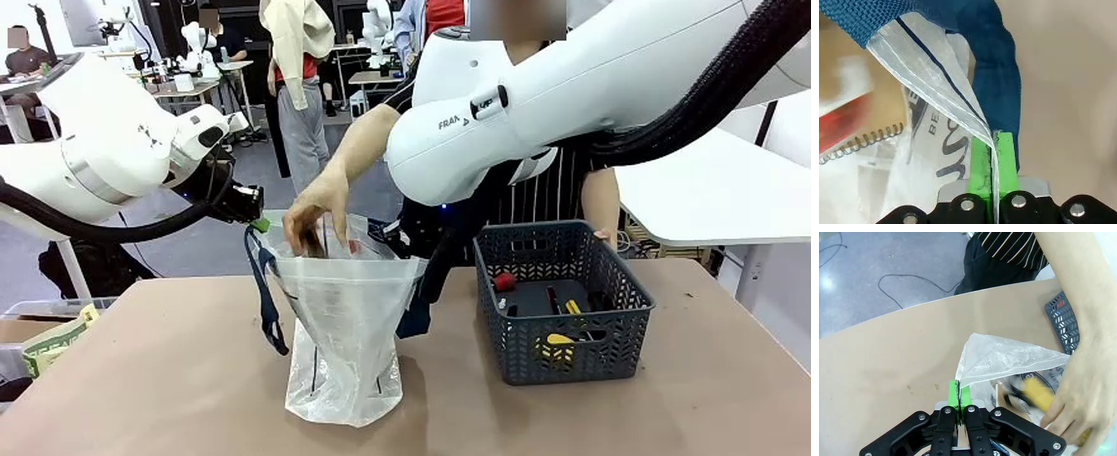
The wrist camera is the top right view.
Which has more distance from the camera: pixel [860, 21] or pixel [1084, 89]?
A: pixel [860, 21]
B: pixel [1084, 89]
B
Does pixel [1071, 19] fall at a range of less than 19 inches from the camera?
A: Yes
B: No
A
Hey, which is nearer the camera, pixel [1021, 181] or pixel [1052, 174]?
A: pixel [1021, 181]
B: pixel [1052, 174]
A
What's the depth to pixel [1036, 106]?
A: 9.5 inches
B: 20.5 inches
A
How far is pixel [1075, 180] from me, looking through this camera?
A: 9.8 inches
B: 15.0 inches
A
Distance of pixel [1071, 19] relative to pixel [1036, 106]?
A: 0.8 inches
B: 1.4 inches
C: 2.5 inches
C
Could you tell me how far apart pixel [1021, 181] and pixel [1052, 174] really are?
A: 2.7 inches
B: 5.5 inches
C: 1.3 inches
B
